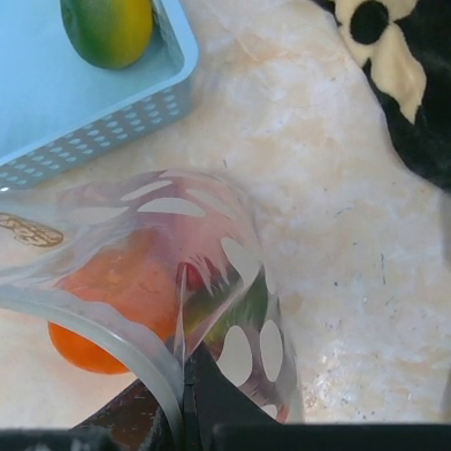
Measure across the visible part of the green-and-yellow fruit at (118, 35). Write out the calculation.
True size ≈ 6.4 cm
Edges: (67, 35), (152, 35)
Size in pixels = 152 − 67 = 85 px
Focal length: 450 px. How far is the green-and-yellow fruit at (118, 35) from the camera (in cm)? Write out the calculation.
Distance = focal length × true size / size in pixels = 450 × 6.4 / 85 = 33.9 cm
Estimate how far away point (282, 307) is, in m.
0.366
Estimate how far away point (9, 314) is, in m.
0.382
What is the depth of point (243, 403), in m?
0.088
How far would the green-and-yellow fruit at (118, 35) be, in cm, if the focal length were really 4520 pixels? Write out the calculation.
Distance = focal length × true size / size in pixels = 4520 × 6.4 / 85 = 340.3 cm
